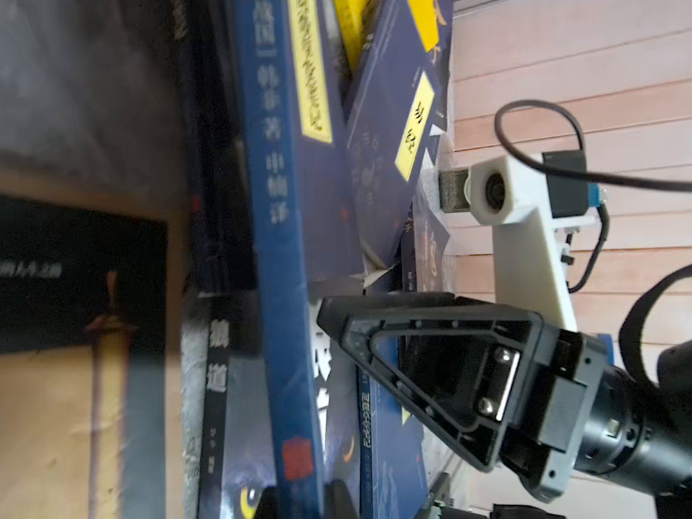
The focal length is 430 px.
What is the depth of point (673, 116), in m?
0.66
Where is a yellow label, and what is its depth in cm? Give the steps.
Location: (419, 113)
Opposite edges: (401, 174), (429, 82)
Size in the image = sqrt((429 - 401)^2 + (174 - 82)^2) = 96 px
Real size: about 9.2 cm
Distance from the camera = focal length * real size / size in the image = 430 * 9.2 / 96 = 41.2 cm
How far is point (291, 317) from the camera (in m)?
0.07
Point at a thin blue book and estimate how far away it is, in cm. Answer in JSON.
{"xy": [290, 429], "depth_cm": 6.8}
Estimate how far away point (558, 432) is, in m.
0.18
